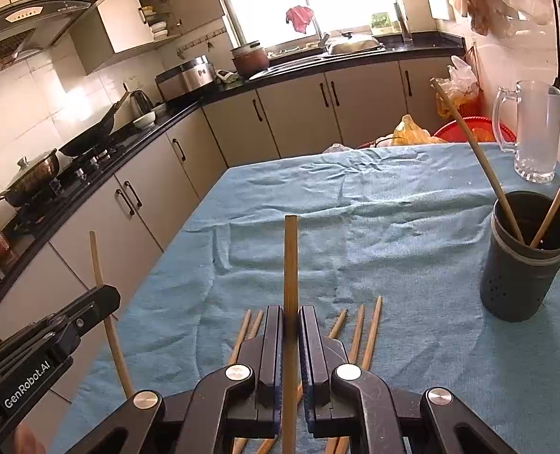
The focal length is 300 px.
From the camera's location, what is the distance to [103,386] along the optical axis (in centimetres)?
28.5

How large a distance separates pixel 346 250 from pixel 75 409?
420 millimetres

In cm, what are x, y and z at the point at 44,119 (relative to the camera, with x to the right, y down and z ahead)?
(-124.4, -58.1, 112.0)

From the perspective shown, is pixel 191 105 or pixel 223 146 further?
pixel 223 146

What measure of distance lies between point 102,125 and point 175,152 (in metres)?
0.40

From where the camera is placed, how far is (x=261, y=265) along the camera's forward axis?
1.270 ft

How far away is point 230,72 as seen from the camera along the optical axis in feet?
6.10

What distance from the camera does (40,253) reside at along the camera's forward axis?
0.71 meters

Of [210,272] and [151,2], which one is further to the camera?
[151,2]

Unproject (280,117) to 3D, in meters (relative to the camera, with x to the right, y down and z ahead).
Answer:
(0.004, -0.587, 1.514)

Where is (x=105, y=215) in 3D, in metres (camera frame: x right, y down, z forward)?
(-0.661, -0.049, 0.987)

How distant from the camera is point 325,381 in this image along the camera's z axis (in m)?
0.07

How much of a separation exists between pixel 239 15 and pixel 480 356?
227.8cm

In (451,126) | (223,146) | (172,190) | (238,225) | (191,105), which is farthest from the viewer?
(223,146)

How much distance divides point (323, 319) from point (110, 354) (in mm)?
288

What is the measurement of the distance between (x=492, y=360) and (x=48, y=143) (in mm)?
1800

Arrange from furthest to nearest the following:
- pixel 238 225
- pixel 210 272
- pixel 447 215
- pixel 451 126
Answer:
pixel 451 126 → pixel 238 225 → pixel 210 272 → pixel 447 215

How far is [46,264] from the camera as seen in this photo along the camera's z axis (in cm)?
73.3

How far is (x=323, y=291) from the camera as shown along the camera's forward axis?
32.3 centimetres

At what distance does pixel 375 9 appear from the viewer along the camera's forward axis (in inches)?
56.69

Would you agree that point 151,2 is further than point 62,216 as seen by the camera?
Yes

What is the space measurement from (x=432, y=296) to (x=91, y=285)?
105.4cm

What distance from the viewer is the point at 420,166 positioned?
45.8 centimetres
